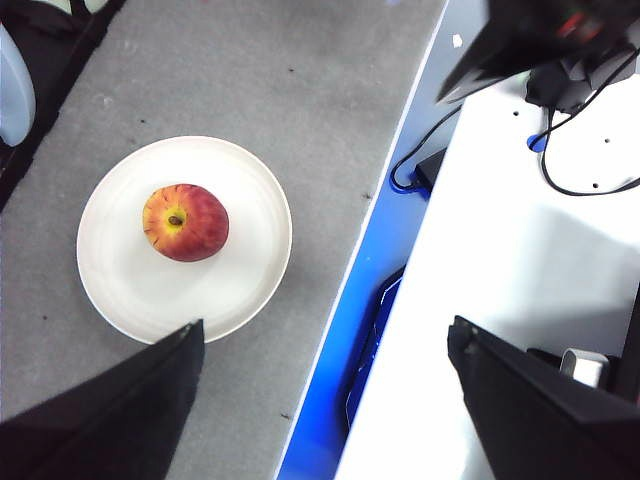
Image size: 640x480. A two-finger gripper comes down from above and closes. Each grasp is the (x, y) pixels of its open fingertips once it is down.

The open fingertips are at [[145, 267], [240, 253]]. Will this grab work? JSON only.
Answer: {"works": false, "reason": "slips"}

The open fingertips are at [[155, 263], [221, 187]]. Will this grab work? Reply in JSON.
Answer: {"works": true}

